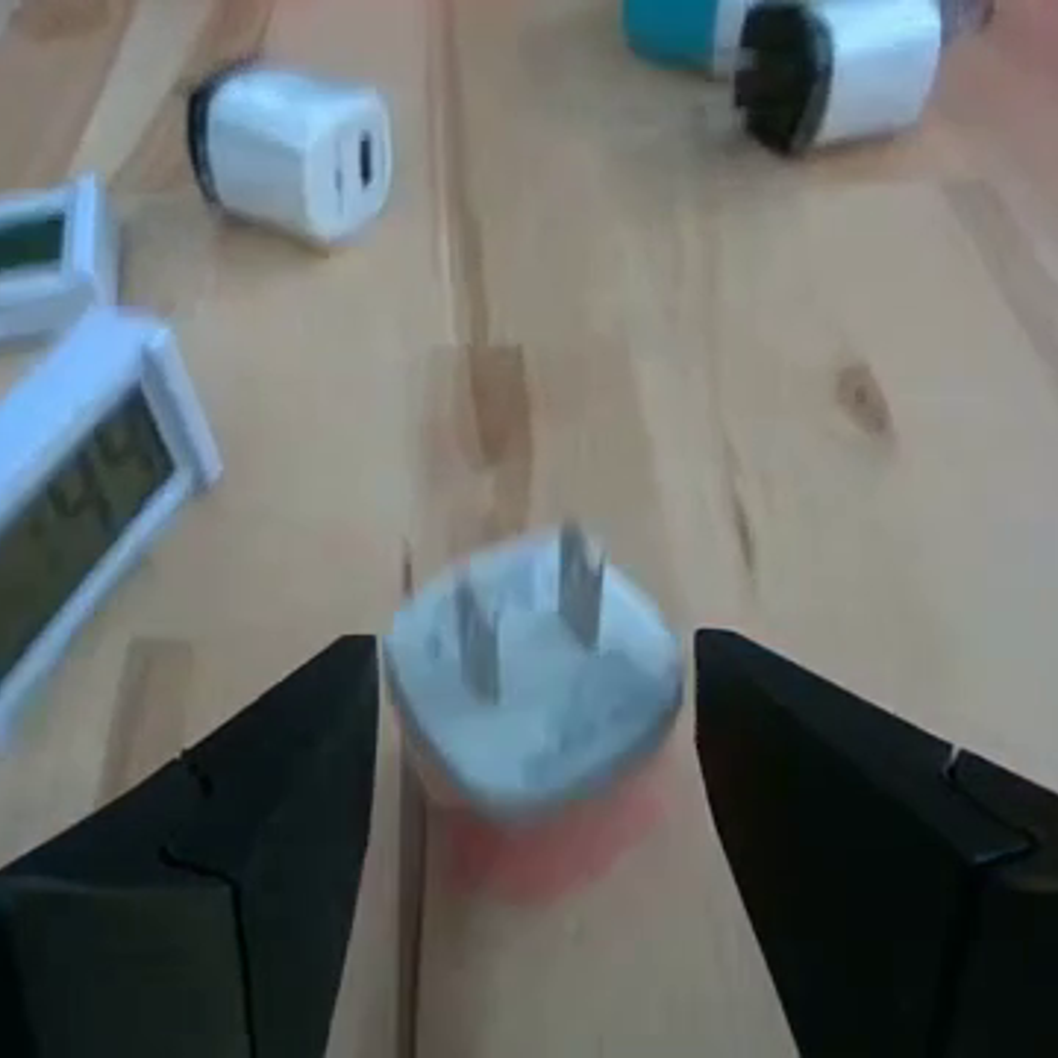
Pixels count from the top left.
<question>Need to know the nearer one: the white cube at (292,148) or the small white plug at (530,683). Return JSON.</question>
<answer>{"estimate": "small white plug"}</answer>
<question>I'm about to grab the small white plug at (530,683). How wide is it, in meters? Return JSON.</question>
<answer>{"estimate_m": 0.029}</answer>
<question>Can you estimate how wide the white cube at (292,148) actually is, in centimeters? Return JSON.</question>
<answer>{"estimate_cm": 3.2}</answer>
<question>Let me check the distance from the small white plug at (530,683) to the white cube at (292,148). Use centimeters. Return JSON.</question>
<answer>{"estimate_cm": 14.2}</answer>
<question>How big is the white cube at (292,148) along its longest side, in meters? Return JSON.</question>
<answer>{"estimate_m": 0.045}</answer>
